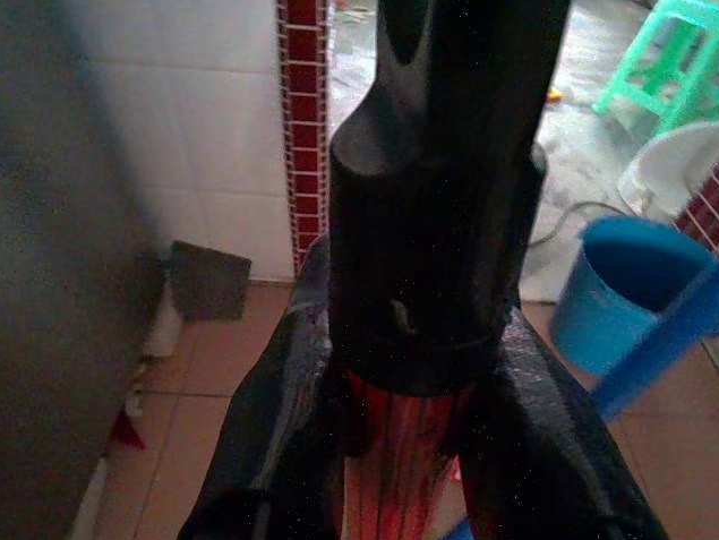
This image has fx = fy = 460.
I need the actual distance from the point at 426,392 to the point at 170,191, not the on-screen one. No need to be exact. 91 cm
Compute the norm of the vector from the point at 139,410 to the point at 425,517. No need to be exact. 89 cm
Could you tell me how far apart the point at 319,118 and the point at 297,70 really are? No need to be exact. 8 cm
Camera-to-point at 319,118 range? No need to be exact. 73 cm
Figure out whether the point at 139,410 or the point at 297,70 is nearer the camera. the point at 297,70
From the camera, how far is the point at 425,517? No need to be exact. 10 cm
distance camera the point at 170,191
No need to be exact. 88 cm
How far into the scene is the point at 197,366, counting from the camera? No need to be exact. 91 cm
